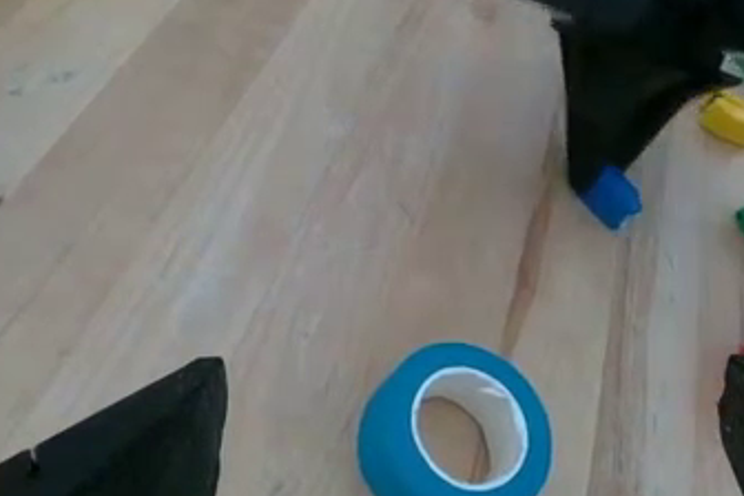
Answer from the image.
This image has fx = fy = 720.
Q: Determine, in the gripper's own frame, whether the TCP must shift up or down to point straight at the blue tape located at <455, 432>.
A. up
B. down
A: B
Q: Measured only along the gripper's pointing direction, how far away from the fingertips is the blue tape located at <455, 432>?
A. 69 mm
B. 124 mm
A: B
